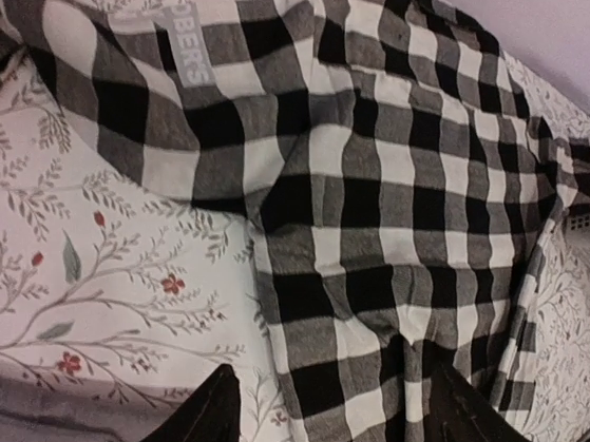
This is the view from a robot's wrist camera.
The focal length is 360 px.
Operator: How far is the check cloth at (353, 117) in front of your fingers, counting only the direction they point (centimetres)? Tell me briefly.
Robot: 23.0cm or so.
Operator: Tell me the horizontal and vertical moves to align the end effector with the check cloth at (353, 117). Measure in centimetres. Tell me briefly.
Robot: Go 1.4cm right and 2.3cm up.
